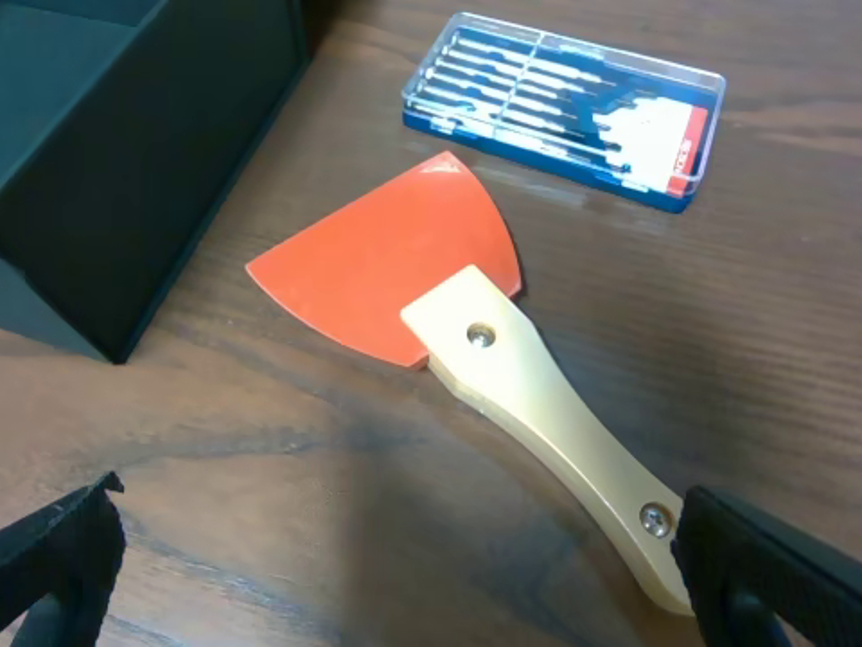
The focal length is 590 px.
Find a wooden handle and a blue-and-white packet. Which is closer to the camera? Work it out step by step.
Wooden handle: at (435, 297), depth ≈ 20.4 cm
Blue-and-white packet: at (570, 108), depth ≈ 26.3 cm
Compare the depths: 20.4 < 26.3
Closer to the camera: wooden handle
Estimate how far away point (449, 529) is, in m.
0.179
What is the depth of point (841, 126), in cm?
26.2
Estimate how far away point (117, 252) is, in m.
0.188
